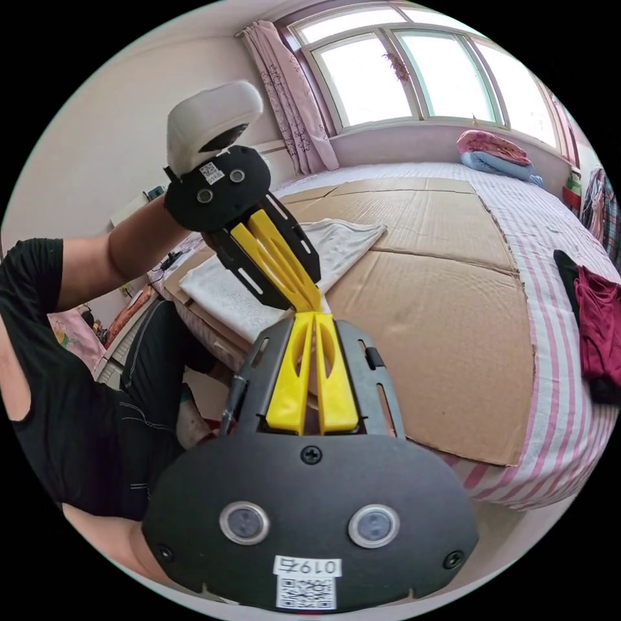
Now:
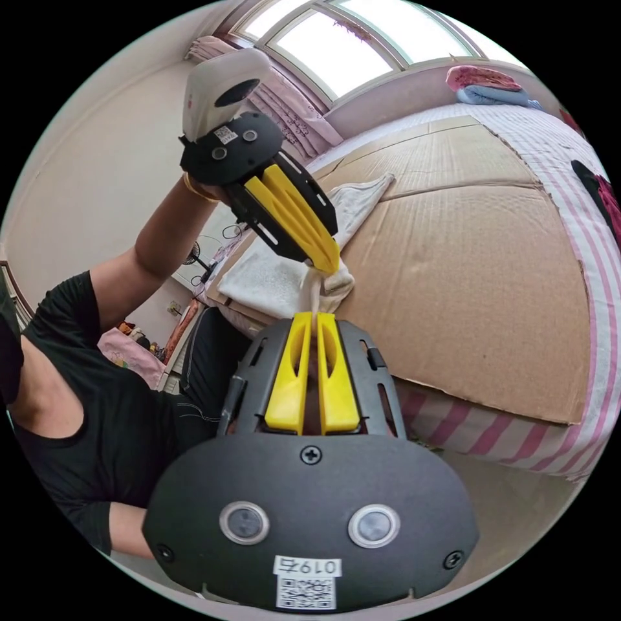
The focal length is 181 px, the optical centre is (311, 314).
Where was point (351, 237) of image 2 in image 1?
[338, 280]
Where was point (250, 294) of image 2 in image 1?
[219, 304]
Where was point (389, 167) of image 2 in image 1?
[382, 215]
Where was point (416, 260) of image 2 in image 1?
[397, 320]
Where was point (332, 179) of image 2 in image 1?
[321, 206]
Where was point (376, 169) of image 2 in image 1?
[369, 213]
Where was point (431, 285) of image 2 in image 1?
[407, 347]
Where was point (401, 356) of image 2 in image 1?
hidden
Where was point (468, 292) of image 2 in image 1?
[437, 359]
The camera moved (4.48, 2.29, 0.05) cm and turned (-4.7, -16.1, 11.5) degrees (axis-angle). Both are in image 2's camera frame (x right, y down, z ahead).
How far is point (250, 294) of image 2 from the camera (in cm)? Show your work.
In image 1: (219, 304)
Lens distortion: too large to triangulate
Depth ≈ 39.4 cm
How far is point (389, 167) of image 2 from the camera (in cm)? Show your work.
In image 1: (382, 215)
Lens distortion: too large to triangulate
Depth ≈ 34.1 cm
